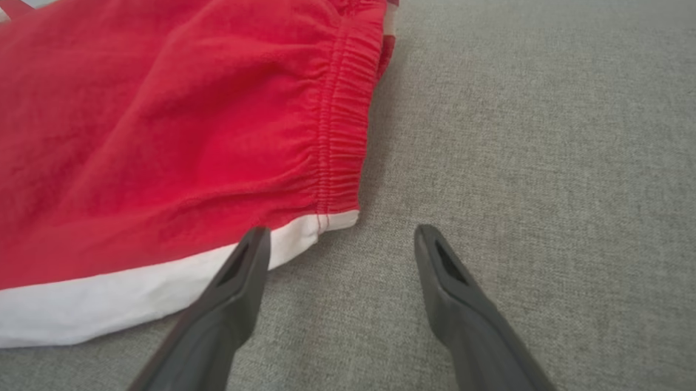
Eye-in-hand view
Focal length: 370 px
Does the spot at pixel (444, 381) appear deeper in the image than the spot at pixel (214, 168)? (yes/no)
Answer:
no
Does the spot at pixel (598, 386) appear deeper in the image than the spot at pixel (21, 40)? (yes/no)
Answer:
no
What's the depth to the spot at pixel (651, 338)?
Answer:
Around 0.104 m.
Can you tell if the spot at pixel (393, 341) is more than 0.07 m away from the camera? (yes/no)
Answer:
yes
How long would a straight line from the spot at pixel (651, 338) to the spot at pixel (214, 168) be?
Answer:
Straight line: 0.158 m.
